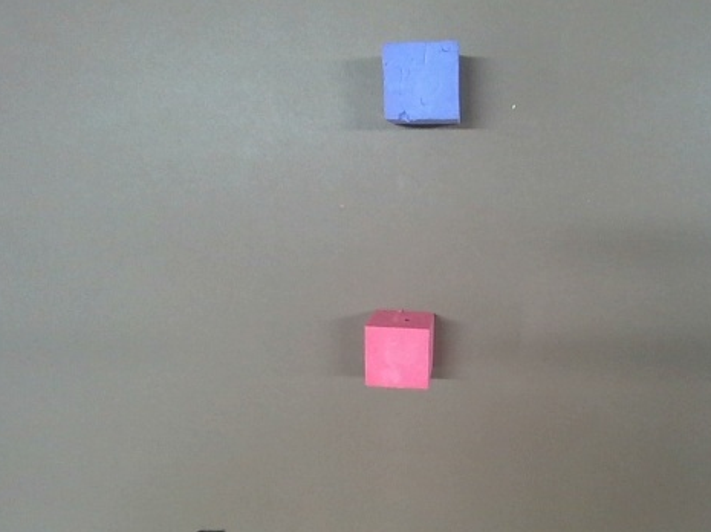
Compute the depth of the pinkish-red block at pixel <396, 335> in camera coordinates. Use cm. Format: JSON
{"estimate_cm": 54.3}

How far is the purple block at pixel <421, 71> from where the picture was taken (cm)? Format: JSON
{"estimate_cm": 47.5}

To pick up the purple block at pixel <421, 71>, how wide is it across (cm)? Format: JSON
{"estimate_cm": 6.1}

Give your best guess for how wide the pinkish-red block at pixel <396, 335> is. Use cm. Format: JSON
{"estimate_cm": 6.1}

